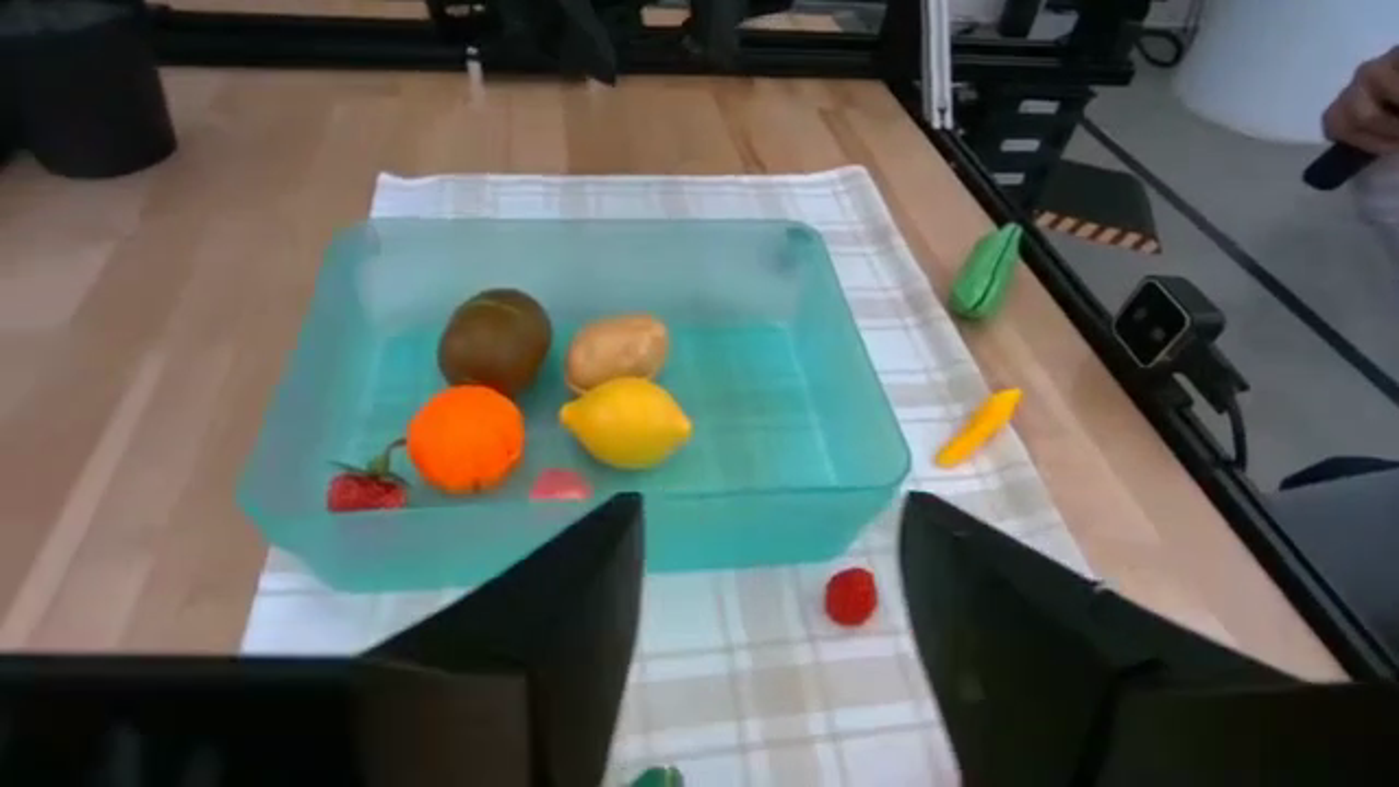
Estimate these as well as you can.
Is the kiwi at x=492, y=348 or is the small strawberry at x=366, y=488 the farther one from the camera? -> The kiwi.
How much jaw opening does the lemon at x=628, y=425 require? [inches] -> 1.7 inches.
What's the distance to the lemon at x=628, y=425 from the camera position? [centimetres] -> 32.7 centimetres.
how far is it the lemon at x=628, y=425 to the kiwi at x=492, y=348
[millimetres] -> 79 millimetres.
